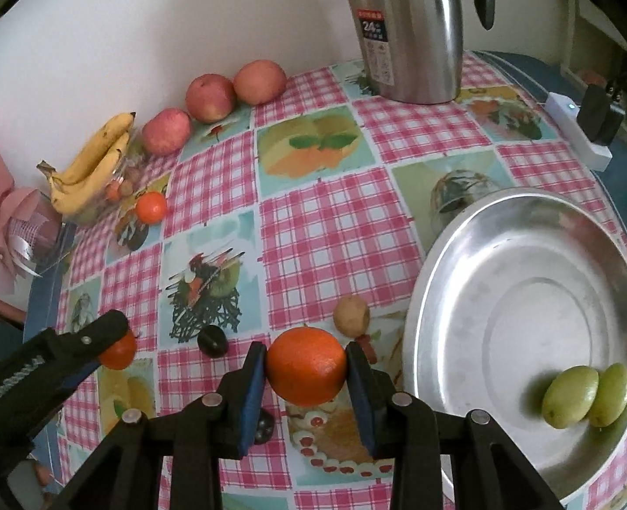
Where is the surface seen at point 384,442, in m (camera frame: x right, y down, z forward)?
(0.020, 0.051, 0.059)

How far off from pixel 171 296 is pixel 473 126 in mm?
363

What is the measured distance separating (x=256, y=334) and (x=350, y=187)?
14.9 centimetres

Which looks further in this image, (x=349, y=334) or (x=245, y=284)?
(x=245, y=284)

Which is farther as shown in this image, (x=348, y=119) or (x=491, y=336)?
(x=348, y=119)

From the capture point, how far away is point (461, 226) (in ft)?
0.514

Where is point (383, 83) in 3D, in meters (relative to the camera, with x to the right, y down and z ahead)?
(0.084, -0.205, 0.265)

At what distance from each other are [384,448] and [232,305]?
179 mm

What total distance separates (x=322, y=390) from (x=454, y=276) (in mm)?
122

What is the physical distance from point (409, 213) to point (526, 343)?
5.43 inches

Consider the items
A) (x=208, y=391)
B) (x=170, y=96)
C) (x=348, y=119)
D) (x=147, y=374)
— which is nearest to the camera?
(x=208, y=391)

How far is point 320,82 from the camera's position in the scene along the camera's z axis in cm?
33.3

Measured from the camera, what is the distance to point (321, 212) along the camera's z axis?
9.02 inches

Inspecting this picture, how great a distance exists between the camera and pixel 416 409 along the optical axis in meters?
0.066

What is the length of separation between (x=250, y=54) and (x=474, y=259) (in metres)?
0.400

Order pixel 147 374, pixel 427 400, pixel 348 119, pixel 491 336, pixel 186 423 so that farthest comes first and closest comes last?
pixel 348 119, pixel 147 374, pixel 491 336, pixel 427 400, pixel 186 423

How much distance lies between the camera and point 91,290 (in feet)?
0.936

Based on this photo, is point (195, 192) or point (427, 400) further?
point (195, 192)

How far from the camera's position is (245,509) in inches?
5.22

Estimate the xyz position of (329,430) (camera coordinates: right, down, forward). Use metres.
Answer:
(0.012, 0.118, 0.154)

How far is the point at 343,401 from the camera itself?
161mm

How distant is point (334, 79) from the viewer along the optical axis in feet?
1.073

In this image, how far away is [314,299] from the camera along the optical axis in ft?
0.649
